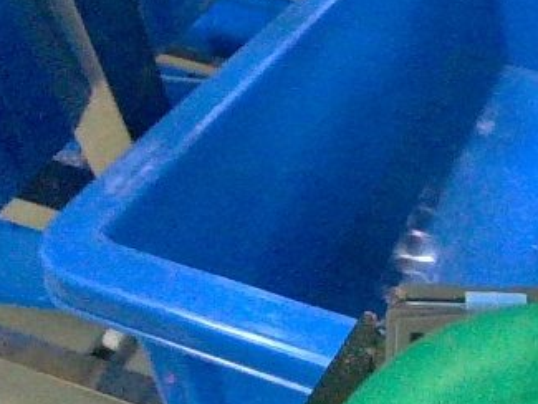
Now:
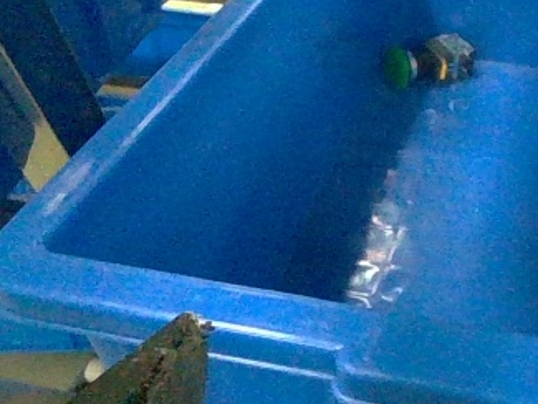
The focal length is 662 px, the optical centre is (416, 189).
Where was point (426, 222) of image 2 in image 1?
[476, 236]
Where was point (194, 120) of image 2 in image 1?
[265, 109]
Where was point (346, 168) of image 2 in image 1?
[399, 169]
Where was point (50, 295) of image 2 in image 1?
[107, 288]
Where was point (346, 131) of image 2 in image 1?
[403, 131]
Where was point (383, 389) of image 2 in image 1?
out of view
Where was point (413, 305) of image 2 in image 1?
hidden
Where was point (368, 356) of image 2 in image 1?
out of view
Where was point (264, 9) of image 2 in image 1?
out of view
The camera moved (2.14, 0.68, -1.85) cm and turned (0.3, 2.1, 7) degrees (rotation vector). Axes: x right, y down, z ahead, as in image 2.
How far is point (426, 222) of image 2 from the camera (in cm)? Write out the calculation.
Match in image 1: (476, 236)
Lens distortion: small
Without the rotation = (476, 236) rotated by (-0.3, -2.1, -7) degrees = (457, 233)
Shift in x = 457 - 426 = 31 px
Pixels from centre = 457 - 416 = 41 px
Depth = (focal length * move right - pixels from centre * move ahead) / shift = (662 * 2.14 - 41 * (-1.85)) / 31 = (1416.68 - (-75.85)) / 31 = 1492.53 / 31 = 48.1 cm
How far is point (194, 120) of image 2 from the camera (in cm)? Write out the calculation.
Match in image 1: (265, 109)
Lens distortion: small
Without the rotation = (265, 109) rotated by (-0.3, -2.1, -7) degrees = (231, 132)
Shift in x = 231 - 194 = 37 px
Pixels from centre = 231 - 416 = -185 px
Depth = (focal length * move right - pixels from centre * move ahead) / shift = (662 * 2.14 - (-185) * (-1.85)) / 37 = (1416.68 - 342.25) / 37 = 1074.43 / 37 = 29.0 cm
